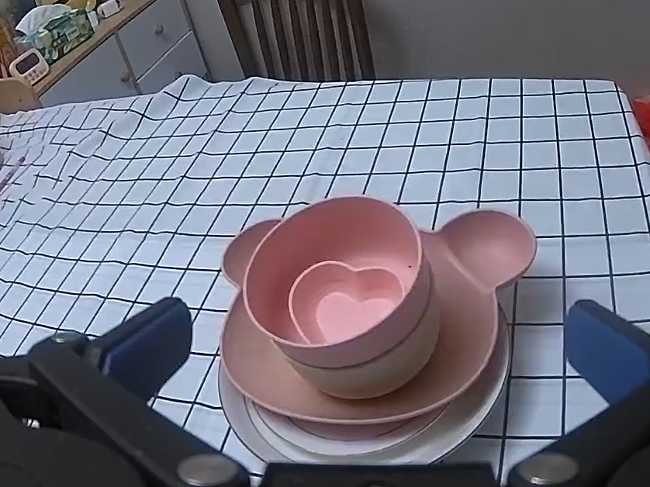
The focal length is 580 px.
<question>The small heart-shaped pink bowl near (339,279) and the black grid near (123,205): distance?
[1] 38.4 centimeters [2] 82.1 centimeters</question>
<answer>1</answer>
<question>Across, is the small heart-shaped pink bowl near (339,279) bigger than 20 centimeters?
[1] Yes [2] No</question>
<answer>2</answer>
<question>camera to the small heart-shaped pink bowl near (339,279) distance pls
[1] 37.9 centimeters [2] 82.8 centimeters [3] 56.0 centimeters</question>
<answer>1</answer>
